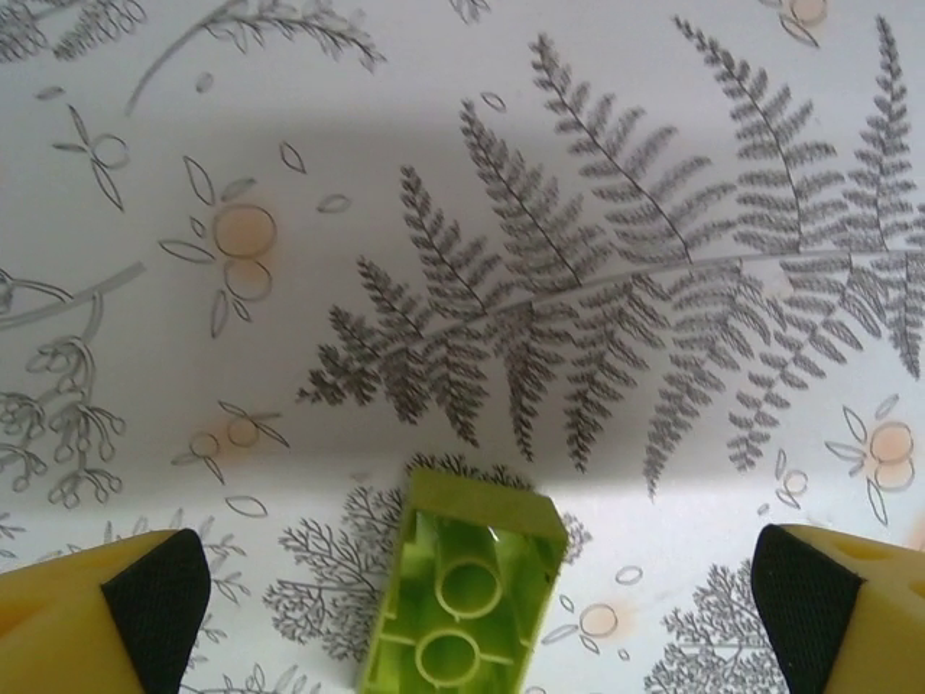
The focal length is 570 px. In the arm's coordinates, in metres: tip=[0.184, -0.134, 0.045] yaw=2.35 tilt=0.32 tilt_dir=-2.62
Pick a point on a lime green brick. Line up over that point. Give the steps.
Lime green brick: pixel (480, 545)
Spot straight below the gripper: (471, 513)
Offset right in the picture ≈ 0.001 m
Offset up in the picture ≈ -0.008 m
Picture right, in the arm's axes = (cos(yaw), sin(yaw)) = (cos(2.35), sin(2.35)) = (-0.703, 0.711)
Picture up, in the arm's axes = (-sin(yaw), cos(yaw)) = (-0.711, -0.703)
Move = offset right × picture right + offset up × picture up = 0.001 × (-0.703, 0.711) + (-0.008) × (-0.711, -0.703) = (0.005, 0.006) m
New position = tip + move = (0.184, -0.134) + (0.005, 0.006) = (0.189, -0.128) m
Distance to move = √(0.005² + 0.006²) = 0.008 m
Lined up already (within 0.02 m)? 0.008 < 0.02, so yes
